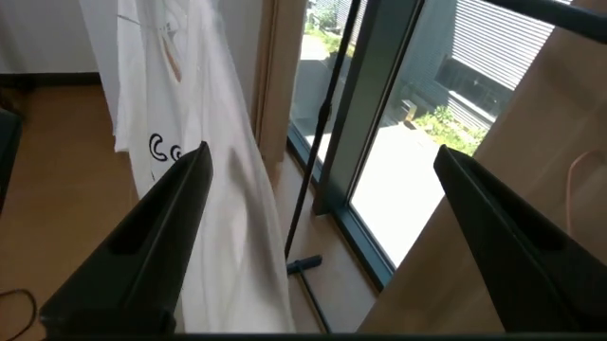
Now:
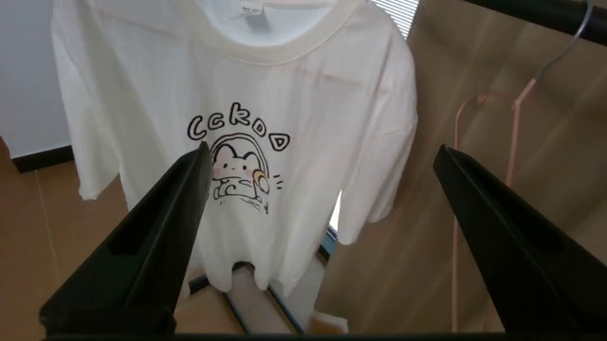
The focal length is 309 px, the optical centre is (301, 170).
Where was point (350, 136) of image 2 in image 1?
hidden
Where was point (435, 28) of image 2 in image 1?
[575, 76]
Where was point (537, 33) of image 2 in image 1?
out of view
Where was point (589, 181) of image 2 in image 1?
out of view
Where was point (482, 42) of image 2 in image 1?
out of view
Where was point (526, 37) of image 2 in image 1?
out of view
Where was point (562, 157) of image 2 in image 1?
out of view
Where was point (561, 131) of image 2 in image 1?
out of view
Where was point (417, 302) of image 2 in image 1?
out of view
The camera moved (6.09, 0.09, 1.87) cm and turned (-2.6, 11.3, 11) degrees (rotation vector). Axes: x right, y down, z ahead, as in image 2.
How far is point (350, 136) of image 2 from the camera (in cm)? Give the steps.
Same point in image 1: hidden, so can't triangulate
Depth ≈ 52.9 cm
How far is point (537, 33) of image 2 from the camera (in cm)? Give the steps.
Same point in image 1: out of view, so can't triangulate
Depth ≈ 41.0 cm
